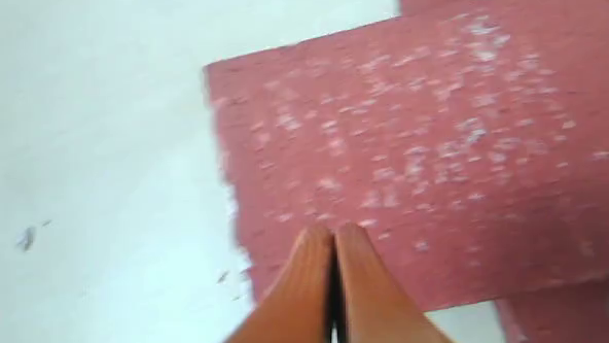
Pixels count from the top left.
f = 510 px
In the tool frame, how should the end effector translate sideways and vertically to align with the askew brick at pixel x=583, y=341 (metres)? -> Shift 0.105 m to the right and 0.086 m down.
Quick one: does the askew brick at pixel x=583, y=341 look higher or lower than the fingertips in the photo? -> The askew brick at pixel x=583, y=341 is lower in the photo.
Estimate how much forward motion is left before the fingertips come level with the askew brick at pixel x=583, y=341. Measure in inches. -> Estimated 2.7 in.
